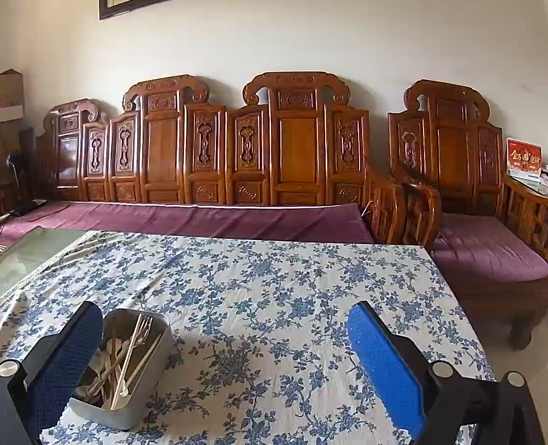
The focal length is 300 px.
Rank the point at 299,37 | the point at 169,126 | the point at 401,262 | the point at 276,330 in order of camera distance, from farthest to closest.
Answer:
the point at 169,126 > the point at 299,37 > the point at 401,262 > the point at 276,330

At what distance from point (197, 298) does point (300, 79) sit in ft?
3.827

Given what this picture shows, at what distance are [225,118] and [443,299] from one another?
125.4 centimetres

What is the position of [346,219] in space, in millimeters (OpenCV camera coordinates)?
(309, -14, 1263)

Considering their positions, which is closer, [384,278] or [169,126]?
[384,278]

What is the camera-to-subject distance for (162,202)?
5.019 ft

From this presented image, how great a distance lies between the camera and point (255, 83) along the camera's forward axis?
4.503ft

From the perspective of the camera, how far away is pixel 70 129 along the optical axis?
154.2cm

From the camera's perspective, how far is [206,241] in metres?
0.849

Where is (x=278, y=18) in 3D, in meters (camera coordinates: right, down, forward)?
(0.064, -1.024, 1.287)

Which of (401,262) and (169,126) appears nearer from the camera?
(401,262)

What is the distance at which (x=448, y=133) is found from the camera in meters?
1.305

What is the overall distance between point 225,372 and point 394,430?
272mm

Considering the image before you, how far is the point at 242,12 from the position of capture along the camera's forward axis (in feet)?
4.226

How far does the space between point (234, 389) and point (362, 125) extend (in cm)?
128.7

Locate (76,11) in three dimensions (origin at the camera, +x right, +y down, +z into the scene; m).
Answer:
(-1.215, -1.412, 1.302)

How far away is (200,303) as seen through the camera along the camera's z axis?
0.586 meters

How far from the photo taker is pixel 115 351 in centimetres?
40.4

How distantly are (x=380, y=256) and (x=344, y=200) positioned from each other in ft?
2.279

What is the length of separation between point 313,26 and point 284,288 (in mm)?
1302

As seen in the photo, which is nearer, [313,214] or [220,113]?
[313,214]

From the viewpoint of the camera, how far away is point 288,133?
4.638ft

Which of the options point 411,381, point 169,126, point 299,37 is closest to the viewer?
point 411,381
